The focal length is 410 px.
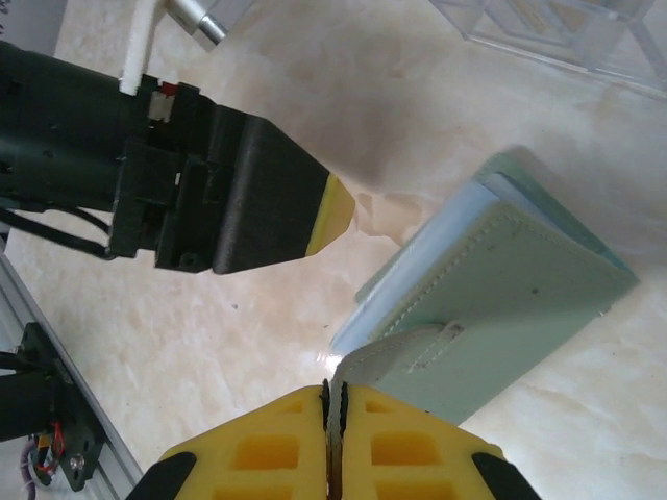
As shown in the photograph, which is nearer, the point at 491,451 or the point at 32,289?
the point at 491,451

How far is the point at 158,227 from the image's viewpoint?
0.530 feet

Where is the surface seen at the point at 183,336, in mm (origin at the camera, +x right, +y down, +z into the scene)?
(-115, 63, 313)

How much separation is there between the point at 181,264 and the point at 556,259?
0.416ft

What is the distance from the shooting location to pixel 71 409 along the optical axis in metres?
0.392

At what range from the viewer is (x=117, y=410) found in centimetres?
36.2

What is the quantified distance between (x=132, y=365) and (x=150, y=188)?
0.268 meters

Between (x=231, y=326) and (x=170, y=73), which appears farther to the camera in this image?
(x=170, y=73)

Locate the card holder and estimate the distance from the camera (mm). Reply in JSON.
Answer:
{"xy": [511, 286], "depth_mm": 125}

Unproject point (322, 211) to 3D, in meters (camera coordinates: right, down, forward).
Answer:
(-0.004, -0.017, 0.164)

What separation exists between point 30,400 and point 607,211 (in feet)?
1.599

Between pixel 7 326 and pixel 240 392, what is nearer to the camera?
pixel 240 392

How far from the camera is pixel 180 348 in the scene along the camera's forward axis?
1.032 ft

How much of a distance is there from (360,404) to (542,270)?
0.077 m

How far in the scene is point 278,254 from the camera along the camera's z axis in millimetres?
161

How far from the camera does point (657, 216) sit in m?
0.152

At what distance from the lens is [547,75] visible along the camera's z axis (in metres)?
0.177

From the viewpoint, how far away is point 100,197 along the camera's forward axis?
0.150 m
